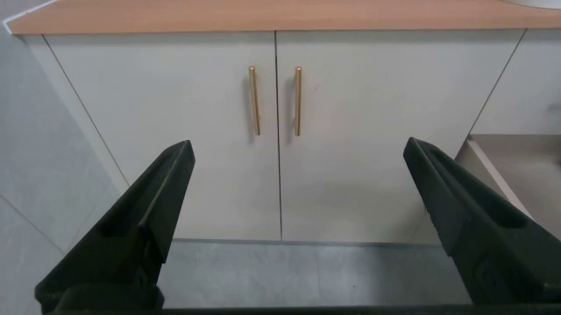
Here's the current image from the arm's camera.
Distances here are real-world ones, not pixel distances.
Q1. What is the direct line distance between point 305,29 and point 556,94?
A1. 48.7 centimetres

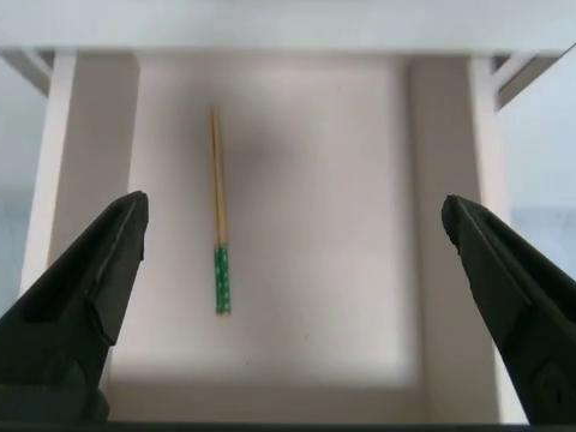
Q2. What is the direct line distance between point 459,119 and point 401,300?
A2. 18.7 centimetres

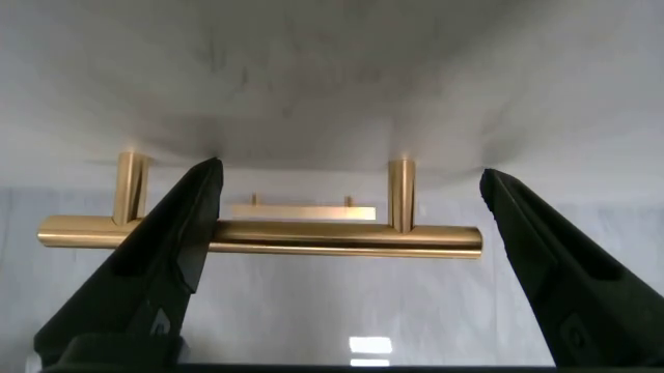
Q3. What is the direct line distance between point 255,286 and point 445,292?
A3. 27.2 centimetres

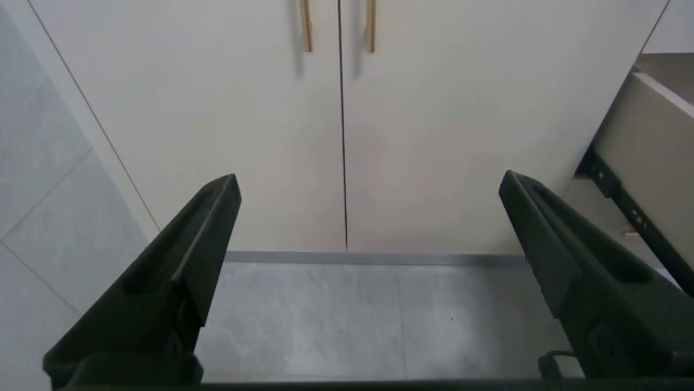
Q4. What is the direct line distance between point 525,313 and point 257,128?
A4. 67.0 centimetres

